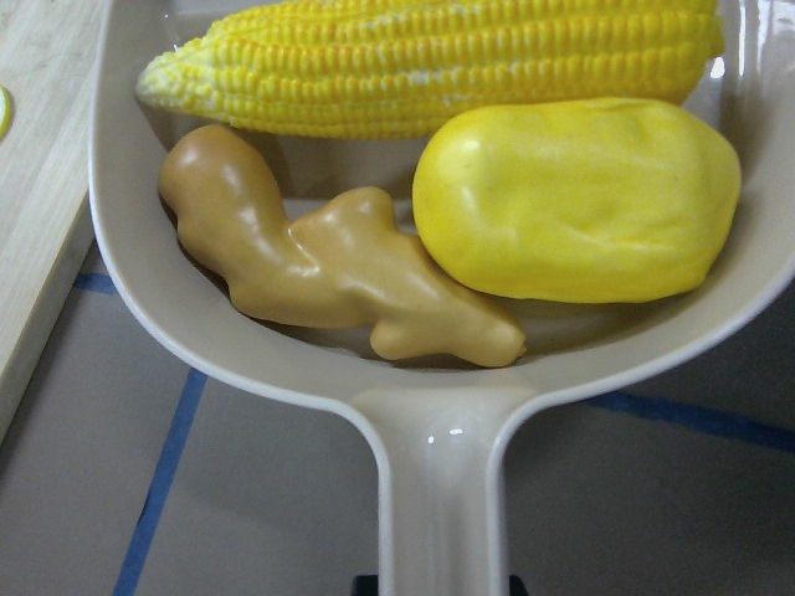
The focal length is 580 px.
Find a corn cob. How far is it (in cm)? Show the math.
Position in the image: (345, 68)
Opposite edges: (145, 68), (703, 68)
Span in pixels = 703 − 145 = 558 px
Real span ≈ 16.8 cm
Depth = focal length × real span ÷ span in pixels = 580 × 16.8 ÷ 558 = 17.5 cm
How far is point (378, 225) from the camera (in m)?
0.174
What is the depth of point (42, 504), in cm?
26.1
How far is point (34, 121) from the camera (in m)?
0.303
